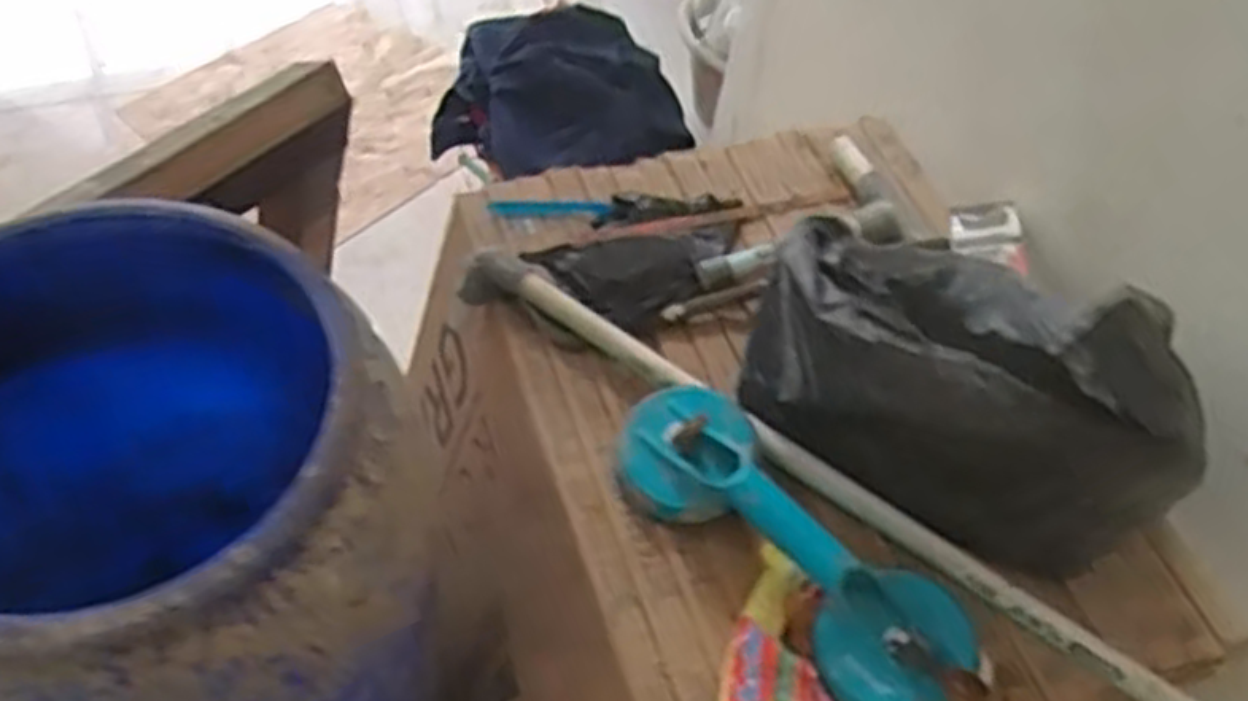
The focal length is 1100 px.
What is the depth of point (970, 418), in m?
0.71
